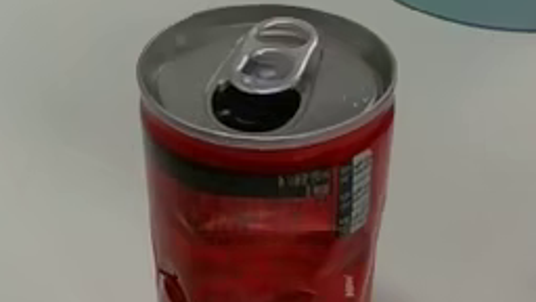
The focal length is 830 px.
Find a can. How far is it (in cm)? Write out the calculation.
Pixel: (264, 246)
Opposite edges: (151, 240), (375, 240)
Size in the image = 375 - 151 = 224 px
True size: about 4.7 cm
Distance from the camera = focal length * true size / size in the image = 830 * 4.7 / 224 = 17.4 cm
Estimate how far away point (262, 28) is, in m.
0.179
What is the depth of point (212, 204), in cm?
15.5
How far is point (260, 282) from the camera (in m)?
0.164
